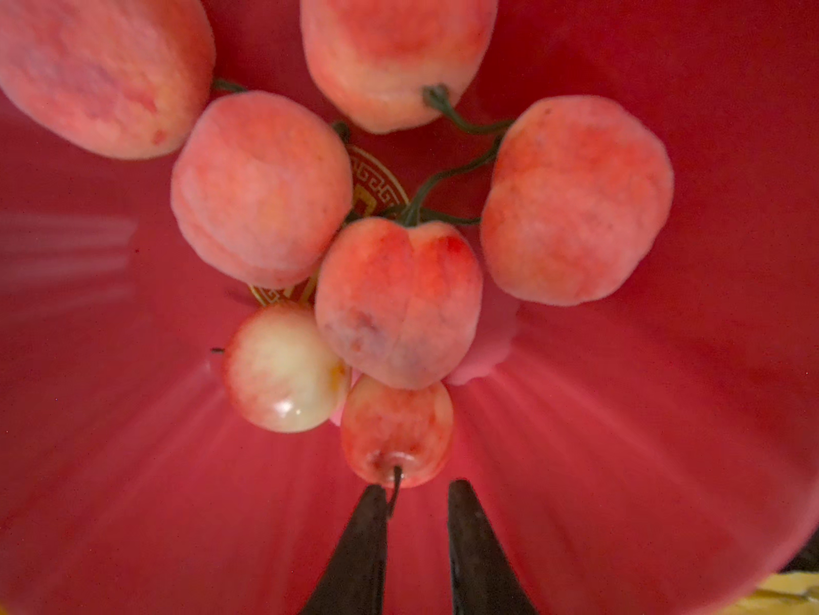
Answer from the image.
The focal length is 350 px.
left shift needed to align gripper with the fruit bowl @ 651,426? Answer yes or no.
no
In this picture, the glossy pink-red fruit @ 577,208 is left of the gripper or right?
Right for the glossy pink-red fruit @ 577,208.
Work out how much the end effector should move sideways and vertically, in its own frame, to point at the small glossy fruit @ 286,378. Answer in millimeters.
You'd move 34 mm to the left and 32 mm up.
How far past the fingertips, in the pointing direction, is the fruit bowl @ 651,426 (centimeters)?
0.6 cm from the fingertips.
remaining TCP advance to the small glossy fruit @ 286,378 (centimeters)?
1.0 cm forward.
